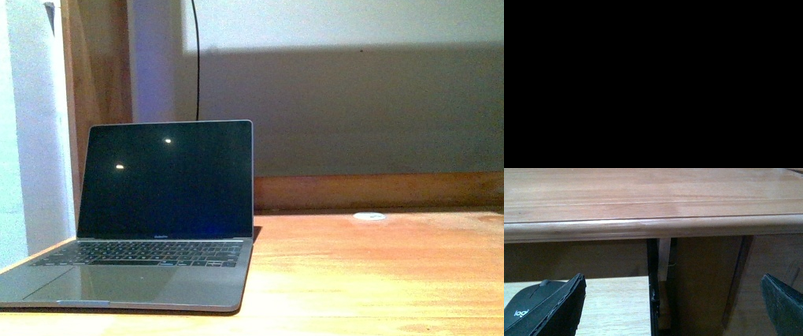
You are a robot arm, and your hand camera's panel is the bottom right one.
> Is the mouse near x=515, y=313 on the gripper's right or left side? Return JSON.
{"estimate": "left"}
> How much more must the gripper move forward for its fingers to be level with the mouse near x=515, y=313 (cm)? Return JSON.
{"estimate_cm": 5.4}
